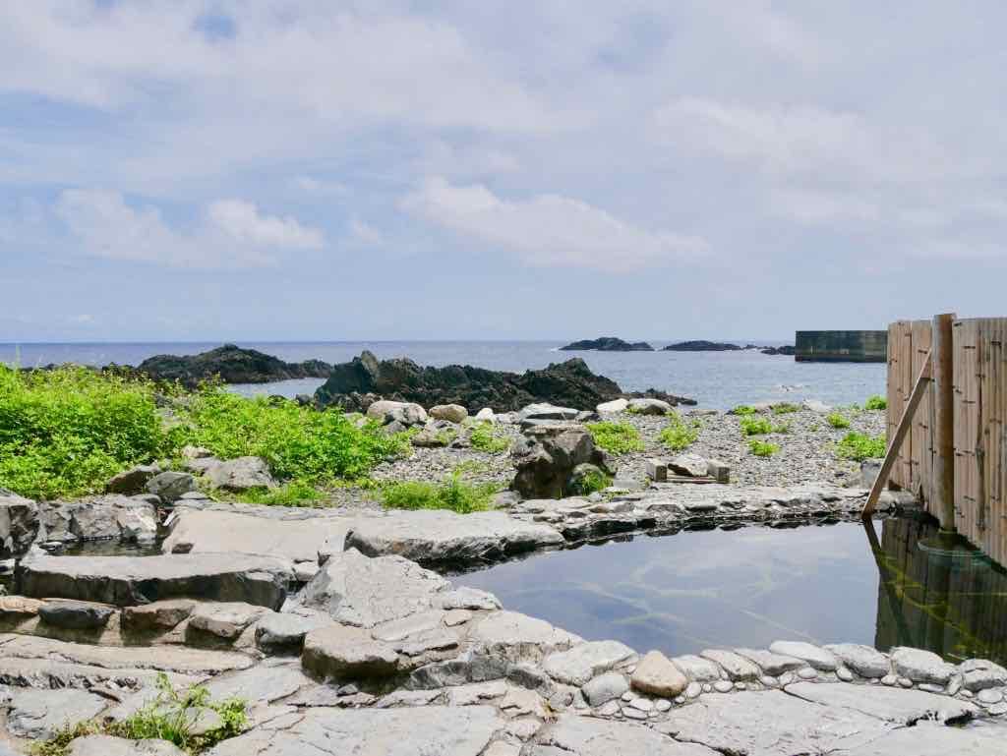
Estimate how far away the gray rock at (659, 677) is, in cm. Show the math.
Endpoints: (630, 679), (688, 679)
Real span ≈ 29.9 cm
Span in pixels = 688 - 630 = 58 px
Focal length ≈ 780 px
Distance from the camera = focal length · real span / span in pixels = 780 · 29.9 / 58 = 402.1 cm
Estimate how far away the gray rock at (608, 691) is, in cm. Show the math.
Endpoints: (583, 697), (627, 680)
Real span ≈ 24.3 cm
Span in pixels = √((627 - 583)² + (697 - 680)²) = 47 px
Distance from the camera = focal length · real span / span in pixels = 780 · 24.3 / 47 = 403.3 cm
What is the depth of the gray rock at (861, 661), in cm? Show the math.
Endpoints: (828, 645), (888, 673)
Real span ≈ 37.7 cm
Span in pixels = √((888 - 828)² + (673 - 645)²) = 66 px
Distance from the camera = focal length · real span / span in pixels = 780 · 37.7 / 66 = 445.5 cm
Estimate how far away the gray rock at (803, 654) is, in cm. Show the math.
Endpoints: (772, 642), (838, 666)
Real span ≈ 39.9 cm
Span in pixels = √((838 - 772)² + (666 - 642)²) = 70 px
Distance from the camera = focal length · real span / span in pixels = 780 · 39.9 / 70 = 444.6 cm
